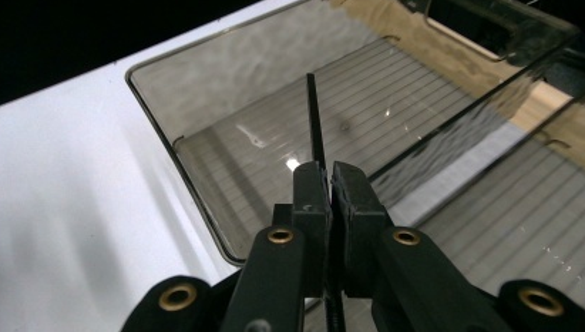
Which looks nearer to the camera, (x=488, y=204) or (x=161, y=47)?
(x=488, y=204)

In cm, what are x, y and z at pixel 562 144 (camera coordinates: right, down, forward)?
(20.7, -1.6, 23.3)

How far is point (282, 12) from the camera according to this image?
0.787ft

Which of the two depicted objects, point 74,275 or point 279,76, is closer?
point 74,275

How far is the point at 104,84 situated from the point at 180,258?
21.3 cm

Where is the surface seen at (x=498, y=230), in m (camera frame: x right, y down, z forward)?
(0.137, 0.043, 0.204)

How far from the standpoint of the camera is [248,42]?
240 millimetres

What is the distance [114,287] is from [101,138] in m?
0.137

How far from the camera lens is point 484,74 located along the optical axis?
263 millimetres

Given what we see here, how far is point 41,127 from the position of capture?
11.23 inches

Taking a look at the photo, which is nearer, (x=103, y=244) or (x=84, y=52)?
(x=103, y=244)

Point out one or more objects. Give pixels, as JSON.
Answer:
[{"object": "thin black chopstick", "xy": [313, 121]}]

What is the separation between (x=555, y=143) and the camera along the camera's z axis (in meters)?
0.236

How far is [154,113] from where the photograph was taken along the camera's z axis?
23.1 centimetres

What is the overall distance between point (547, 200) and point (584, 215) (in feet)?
0.072

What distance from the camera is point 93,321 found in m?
0.191

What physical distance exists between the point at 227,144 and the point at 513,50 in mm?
238

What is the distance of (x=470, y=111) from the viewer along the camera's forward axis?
0.170 meters
